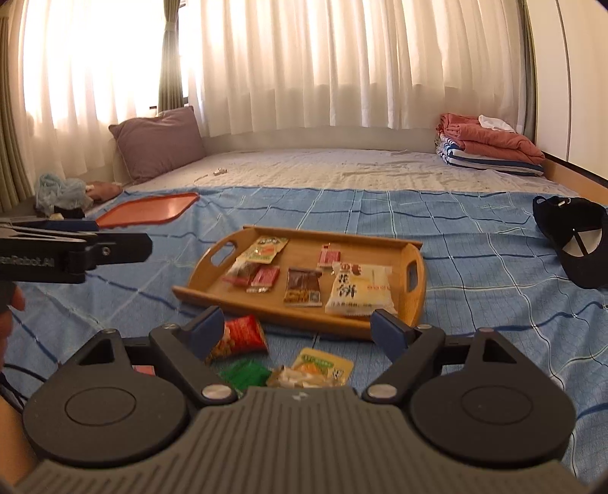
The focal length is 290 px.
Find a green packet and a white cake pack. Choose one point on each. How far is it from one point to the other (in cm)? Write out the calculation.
Green packet: pixel (245, 374), depth ≈ 27.9 cm
White cake pack: pixel (359, 291), depth ≈ 37.7 cm
Offset in the image plane ≈ 15.9 cm
Depth offset = 37.7 - 27.9 = 9.8 cm
Straight-line distance = √(offset in the image plane² + depth offset²) = √(15.9² + 9.8²) = 18.7 cm
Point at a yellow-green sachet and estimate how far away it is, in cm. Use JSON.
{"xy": [323, 369], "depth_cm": 30.0}
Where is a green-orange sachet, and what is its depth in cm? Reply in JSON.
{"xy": [263, 249], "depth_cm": 52.8}
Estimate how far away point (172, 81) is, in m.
1.560
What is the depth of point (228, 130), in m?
1.761
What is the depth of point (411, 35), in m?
1.222
